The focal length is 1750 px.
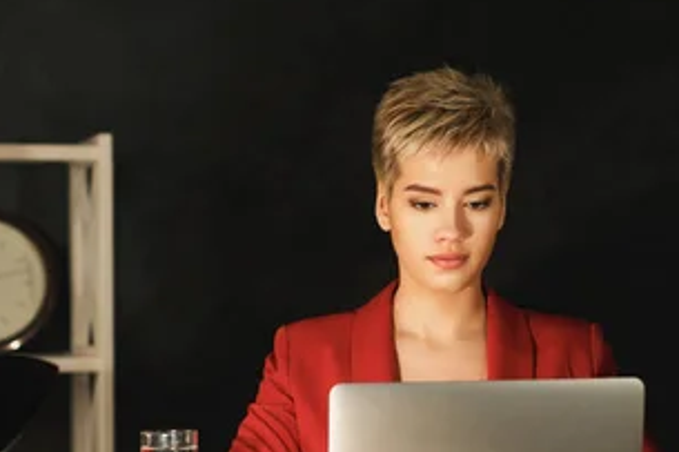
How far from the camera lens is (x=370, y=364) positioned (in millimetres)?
2664

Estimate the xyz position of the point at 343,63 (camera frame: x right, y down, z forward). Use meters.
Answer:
(0.01, -0.35, 3.79)

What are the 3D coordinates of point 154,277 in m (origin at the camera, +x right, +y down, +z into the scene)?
(-0.39, 0.11, 3.70)

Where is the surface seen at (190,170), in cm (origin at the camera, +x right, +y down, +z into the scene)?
(-32, -12, 372)

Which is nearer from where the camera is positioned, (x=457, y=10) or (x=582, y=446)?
(x=582, y=446)

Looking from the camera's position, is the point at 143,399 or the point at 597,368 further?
the point at 143,399

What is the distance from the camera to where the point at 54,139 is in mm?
3651

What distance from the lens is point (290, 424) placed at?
8.80 feet

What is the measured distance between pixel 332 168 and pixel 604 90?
642 mm

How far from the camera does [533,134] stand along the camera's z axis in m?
3.87

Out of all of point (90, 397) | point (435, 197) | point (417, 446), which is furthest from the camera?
point (90, 397)

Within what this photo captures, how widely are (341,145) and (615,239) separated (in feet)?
2.15

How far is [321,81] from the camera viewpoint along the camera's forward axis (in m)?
3.78

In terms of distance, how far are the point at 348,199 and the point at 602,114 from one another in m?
0.61

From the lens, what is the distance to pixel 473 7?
12.6ft

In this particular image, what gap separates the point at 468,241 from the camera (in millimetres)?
2612

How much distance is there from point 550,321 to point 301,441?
1.41ft

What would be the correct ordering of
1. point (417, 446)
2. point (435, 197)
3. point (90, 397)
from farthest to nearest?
point (90, 397)
point (435, 197)
point (417, 446)

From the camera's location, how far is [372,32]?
380cm

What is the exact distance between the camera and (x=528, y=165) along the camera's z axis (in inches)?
153

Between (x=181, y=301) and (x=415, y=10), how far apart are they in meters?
0.81

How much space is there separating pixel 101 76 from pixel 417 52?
2.25 ft

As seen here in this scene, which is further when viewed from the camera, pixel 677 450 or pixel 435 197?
pixel 677 450
